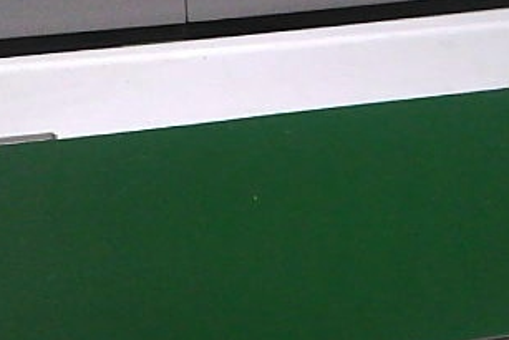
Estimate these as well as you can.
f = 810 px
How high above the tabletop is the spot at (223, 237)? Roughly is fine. approximately 3in
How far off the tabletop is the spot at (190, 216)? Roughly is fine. approximately 3in
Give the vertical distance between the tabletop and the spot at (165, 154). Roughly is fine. approximately 3in
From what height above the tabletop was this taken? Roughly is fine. approximately 13in
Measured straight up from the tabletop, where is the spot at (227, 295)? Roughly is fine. approximately 3in
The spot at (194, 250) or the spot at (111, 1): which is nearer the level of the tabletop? the spot at (111, 1)
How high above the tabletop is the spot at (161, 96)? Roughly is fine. approximately 0in
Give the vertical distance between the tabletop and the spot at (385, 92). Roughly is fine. approximately 0in
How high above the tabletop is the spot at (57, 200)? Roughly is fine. approximately 3in
